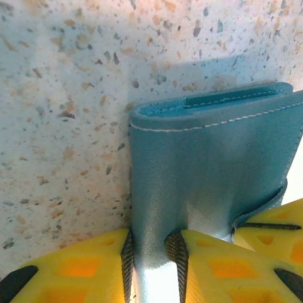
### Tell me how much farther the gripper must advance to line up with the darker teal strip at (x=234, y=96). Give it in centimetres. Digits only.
2.2

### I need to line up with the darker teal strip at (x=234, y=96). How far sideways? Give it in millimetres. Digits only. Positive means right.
+28

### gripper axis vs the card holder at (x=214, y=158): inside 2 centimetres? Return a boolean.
false

